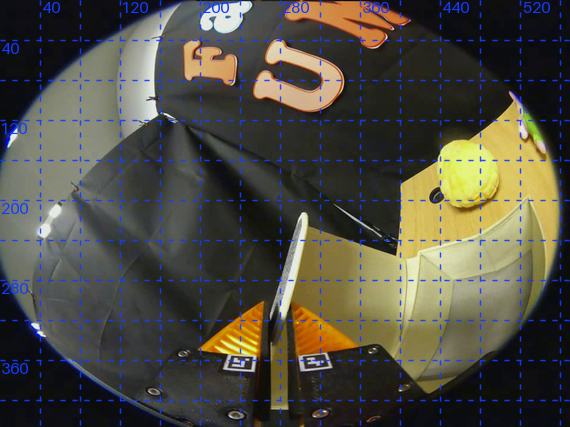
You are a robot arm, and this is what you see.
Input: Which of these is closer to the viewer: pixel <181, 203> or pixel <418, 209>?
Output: pixel <418, 209>
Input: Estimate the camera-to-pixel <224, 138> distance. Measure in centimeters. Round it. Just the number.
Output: 97
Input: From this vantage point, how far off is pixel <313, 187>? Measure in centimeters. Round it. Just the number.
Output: 99
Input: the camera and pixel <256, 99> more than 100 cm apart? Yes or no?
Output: No
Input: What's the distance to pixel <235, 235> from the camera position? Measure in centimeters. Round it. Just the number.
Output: 74
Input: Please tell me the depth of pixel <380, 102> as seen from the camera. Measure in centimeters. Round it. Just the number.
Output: 53
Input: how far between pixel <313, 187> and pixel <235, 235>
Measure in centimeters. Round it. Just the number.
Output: 49
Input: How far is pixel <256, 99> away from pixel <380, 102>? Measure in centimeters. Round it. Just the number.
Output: 50
